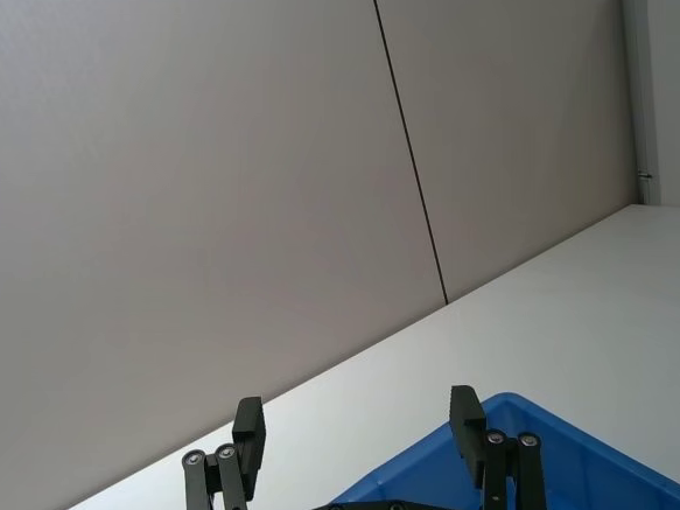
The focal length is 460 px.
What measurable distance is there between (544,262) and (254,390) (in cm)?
45.6

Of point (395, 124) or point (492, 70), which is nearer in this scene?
point (395, 124)

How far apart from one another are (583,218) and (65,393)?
0.760 m

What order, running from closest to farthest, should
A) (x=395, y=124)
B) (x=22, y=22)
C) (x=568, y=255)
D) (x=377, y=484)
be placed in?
(x=377, y=484), (x=22, y=22), (x=395, y=124), (x=568, y=255)

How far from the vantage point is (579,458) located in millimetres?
291

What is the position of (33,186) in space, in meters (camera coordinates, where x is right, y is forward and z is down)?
(-0.276, 0.405, -0.062)

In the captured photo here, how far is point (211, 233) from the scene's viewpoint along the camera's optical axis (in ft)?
1.590

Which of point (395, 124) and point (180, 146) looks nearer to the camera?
point (180, 146)

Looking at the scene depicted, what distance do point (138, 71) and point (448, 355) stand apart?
44.2 centimetres

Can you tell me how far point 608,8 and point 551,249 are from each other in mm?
369

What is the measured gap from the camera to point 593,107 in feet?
2.334

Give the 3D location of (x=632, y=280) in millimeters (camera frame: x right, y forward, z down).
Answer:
(365, 576, 32)

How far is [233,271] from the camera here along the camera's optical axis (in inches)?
19.74

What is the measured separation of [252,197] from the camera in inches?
19.66

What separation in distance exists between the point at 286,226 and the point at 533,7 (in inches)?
18.19

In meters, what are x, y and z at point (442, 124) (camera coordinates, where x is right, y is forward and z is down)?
(0.133, 0.598, -0.170)

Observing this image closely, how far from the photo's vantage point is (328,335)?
0.570 m

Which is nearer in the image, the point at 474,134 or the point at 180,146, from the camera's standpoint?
the point at 180,146

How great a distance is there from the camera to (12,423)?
1.370 feet

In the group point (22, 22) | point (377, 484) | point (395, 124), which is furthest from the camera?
point (395, 124)

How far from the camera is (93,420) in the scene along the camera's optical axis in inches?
17.87

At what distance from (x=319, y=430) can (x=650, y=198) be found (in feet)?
2.196

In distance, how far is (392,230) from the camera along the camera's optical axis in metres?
0.588
